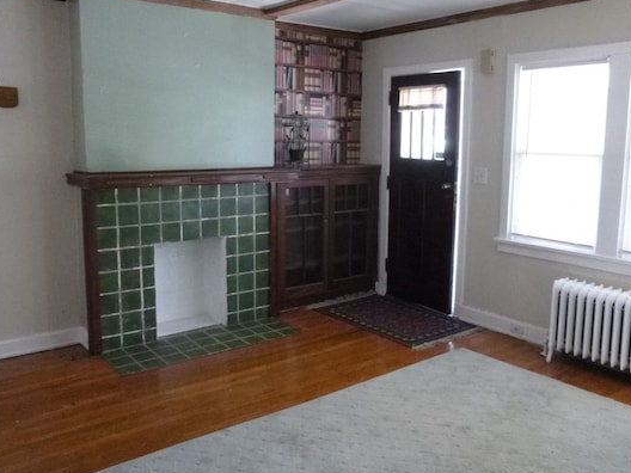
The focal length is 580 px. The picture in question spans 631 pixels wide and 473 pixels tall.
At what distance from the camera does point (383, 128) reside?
5089 millimetres

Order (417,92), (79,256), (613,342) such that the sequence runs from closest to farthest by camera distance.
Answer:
(613,342) → (79,256) → (417,92)

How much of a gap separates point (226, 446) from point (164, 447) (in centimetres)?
29

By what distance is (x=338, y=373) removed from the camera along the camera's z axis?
358cm

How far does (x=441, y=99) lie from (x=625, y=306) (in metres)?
2.09

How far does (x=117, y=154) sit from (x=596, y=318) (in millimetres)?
3205

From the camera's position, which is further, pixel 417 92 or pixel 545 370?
pixel 417 92

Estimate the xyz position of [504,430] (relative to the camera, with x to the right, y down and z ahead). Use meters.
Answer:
(0.94, 0.97, 2.87)

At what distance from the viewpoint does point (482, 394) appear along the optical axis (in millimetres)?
3264

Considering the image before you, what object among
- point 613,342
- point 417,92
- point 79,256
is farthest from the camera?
point 417,92

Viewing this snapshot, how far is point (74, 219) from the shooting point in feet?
13.0

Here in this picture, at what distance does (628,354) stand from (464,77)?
226cm

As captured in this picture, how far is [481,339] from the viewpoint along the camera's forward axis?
4.13 metres

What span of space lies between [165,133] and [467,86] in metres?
2.25

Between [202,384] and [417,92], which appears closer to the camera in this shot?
[202,384]

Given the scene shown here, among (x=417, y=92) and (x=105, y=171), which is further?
(x=417, y=92)

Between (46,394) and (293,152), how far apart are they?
249cm

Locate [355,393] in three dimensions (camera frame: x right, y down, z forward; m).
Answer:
(0.23, 0.89, 3.29)

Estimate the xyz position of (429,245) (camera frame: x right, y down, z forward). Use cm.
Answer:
(95, 7, 478)

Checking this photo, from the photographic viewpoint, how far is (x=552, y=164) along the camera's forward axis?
3.92 m

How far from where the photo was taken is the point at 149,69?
3.90m

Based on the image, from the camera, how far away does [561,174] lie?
388 cm

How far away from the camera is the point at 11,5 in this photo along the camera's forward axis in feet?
11.8
